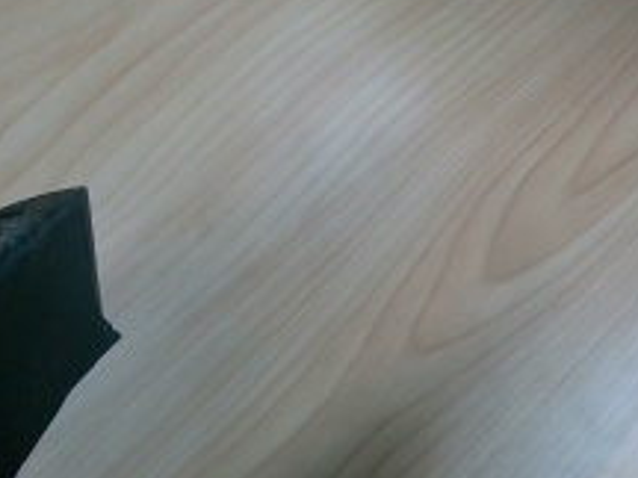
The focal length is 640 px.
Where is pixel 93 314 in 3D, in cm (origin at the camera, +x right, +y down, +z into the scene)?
(-3.1, 1.0, 8.9)

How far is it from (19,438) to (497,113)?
0.518ft

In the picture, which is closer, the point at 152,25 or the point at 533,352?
the point at 533,352

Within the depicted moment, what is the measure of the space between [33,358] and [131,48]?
0.141 metres

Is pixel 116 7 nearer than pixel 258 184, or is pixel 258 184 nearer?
pixel 258 184

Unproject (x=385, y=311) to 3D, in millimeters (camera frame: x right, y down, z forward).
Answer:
(17, 18, 163)

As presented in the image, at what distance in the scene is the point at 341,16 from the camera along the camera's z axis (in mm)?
204

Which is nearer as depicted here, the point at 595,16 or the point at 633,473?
the point at 633,473

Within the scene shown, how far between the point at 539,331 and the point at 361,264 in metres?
0.048

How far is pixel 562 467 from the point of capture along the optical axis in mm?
150

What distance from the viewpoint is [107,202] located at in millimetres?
173

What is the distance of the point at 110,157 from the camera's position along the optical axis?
178mm

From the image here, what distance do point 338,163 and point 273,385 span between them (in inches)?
2.51

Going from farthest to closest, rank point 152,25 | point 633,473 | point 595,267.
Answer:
point 152,25 > point 595,267 > point 633,473

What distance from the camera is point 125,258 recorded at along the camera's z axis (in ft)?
0.545

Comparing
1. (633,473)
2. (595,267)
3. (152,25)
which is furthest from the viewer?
(152,25)

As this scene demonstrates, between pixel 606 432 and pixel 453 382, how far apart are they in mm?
38

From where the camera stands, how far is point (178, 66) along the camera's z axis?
193 mm

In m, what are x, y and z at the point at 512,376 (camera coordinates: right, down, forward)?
(0.047, 0.033, 0.158)

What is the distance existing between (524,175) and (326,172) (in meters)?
0.057

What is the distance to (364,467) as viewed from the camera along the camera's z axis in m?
0.148

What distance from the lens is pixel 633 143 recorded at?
188 millimetres

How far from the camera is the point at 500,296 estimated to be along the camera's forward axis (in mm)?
166
